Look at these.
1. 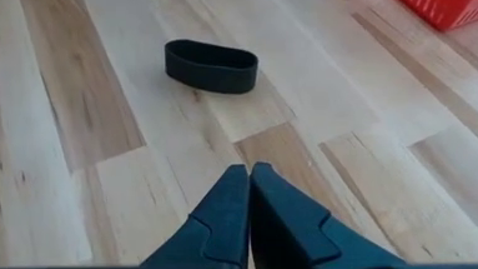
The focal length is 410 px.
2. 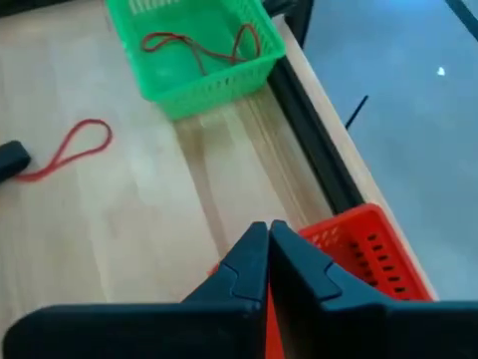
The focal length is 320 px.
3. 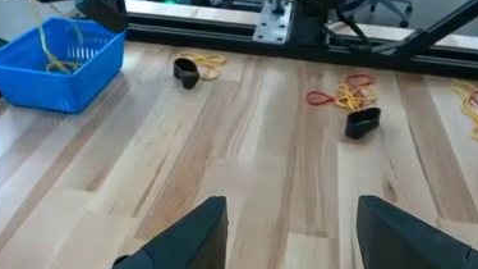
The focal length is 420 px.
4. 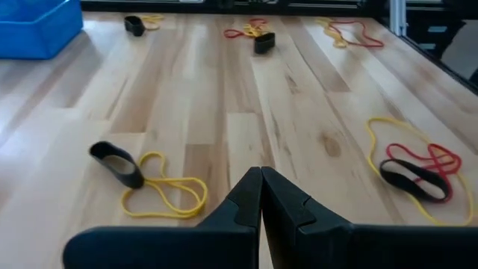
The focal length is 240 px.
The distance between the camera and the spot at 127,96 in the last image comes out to 30 centimeters.
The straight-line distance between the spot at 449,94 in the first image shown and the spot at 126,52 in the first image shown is 21 centimeters.
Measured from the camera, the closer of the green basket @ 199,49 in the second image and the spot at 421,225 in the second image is the green basket @ 199,49 in the second image.
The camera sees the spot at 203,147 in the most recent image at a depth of 25 centimeters.
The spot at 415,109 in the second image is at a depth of 129 centimeters.
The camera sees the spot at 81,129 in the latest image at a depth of 26 centimeters.
